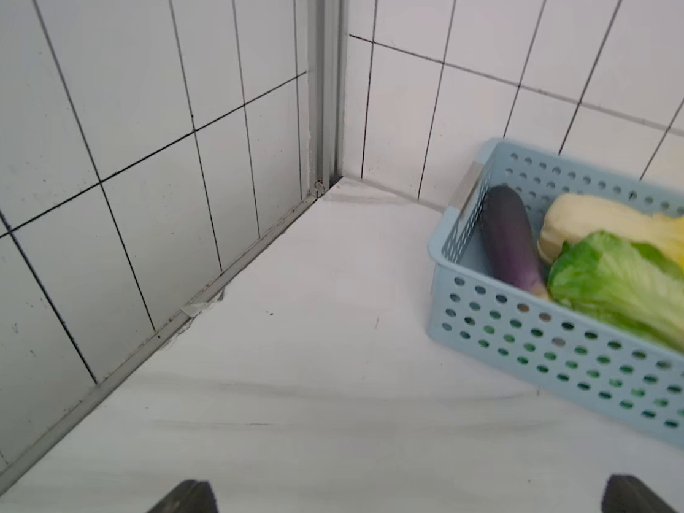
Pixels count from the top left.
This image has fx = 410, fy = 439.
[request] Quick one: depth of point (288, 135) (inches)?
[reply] Approximately 18.8 inches.
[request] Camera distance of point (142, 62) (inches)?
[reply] I'd estimate 12.1 inches.
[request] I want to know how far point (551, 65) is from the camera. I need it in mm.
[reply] It's about 358 millimetres away.
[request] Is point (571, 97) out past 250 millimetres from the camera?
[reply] Yep
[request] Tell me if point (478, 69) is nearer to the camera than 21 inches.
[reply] Yep
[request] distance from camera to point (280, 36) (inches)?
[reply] I'd say 16.2 inches.
